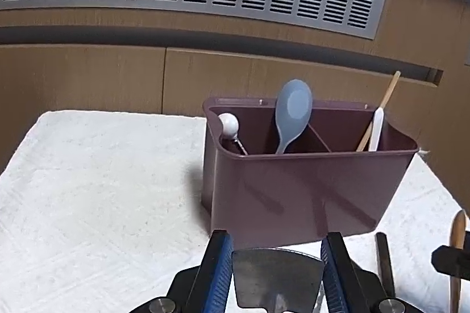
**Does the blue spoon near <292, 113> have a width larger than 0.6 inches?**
yes

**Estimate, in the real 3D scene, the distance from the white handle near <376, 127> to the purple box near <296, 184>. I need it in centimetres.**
about 12.7 centimetres

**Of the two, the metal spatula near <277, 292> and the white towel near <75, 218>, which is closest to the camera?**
the metal spatula

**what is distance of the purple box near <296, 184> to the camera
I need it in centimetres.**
about 27.2 centimetres

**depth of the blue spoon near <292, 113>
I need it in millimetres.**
about 310 millimetres

